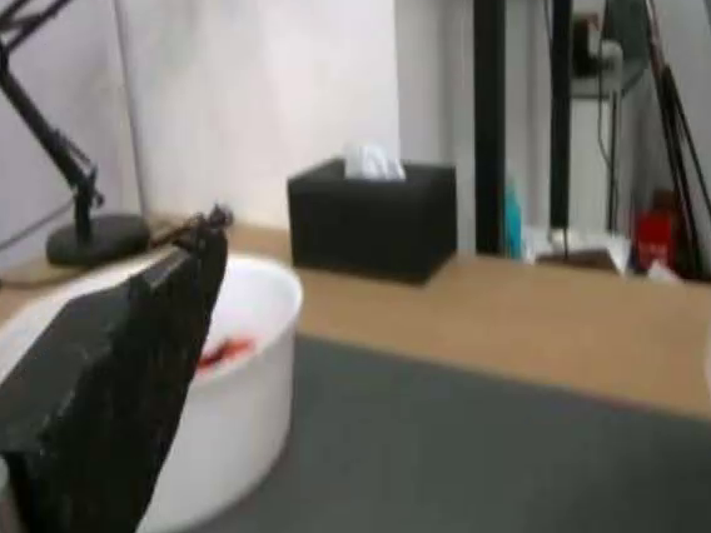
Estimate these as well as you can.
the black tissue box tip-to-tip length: 8.9 inches
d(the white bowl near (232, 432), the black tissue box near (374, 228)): 15.2 inches
